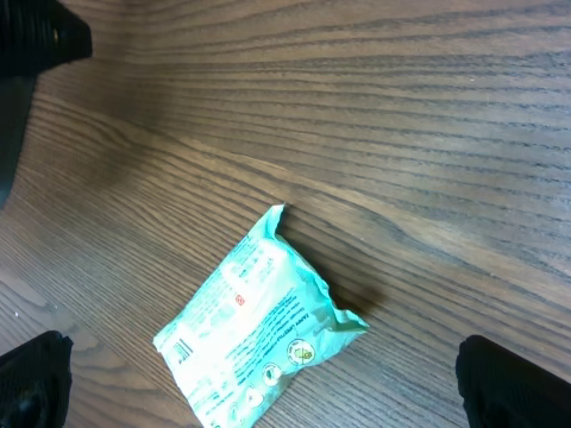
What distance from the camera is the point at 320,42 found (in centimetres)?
20.5

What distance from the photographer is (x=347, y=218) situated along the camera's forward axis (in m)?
0.197

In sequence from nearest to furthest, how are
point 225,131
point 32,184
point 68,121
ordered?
point 225,131 < point 68,121 < point 32,184

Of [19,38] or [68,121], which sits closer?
[19,38]

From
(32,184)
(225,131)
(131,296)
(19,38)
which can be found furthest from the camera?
(32,184)

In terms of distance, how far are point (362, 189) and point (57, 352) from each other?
14.8 cm

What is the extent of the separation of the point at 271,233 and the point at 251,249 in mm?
13

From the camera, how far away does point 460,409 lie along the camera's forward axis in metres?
0.171

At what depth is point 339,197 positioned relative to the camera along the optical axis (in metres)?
0.199

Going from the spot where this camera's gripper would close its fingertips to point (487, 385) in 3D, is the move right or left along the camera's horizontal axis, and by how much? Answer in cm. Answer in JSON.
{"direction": "right", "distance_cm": 4.8}

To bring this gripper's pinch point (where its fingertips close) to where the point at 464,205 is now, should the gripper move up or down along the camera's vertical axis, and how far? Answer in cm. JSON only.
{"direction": "up", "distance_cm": 3.8}

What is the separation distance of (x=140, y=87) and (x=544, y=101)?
0.238 m

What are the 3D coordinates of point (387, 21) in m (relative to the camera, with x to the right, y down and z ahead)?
(0.050, -0.094, 0.189)

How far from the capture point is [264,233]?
0.182 metres

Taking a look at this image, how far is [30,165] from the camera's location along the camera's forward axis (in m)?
0.329

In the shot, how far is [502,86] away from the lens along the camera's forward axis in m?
0.166

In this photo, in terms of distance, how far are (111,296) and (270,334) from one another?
15.7 centimetres

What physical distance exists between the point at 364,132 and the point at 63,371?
16.0 cm

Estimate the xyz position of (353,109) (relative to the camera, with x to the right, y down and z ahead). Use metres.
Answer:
(0.035, -0.053, 0.196)

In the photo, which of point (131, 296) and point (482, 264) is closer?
point (482, 264)

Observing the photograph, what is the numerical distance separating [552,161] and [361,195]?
0.262 feet

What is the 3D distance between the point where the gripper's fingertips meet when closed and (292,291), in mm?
78

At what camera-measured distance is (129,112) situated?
273mm

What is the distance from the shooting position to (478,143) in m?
0.170

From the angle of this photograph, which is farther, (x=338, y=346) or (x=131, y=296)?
(x=131, y=296)

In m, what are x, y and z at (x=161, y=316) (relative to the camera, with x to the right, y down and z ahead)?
(-0.083, 0.068, 0.254)

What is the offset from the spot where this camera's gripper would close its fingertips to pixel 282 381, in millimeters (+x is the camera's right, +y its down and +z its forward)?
(2, 44, 86)
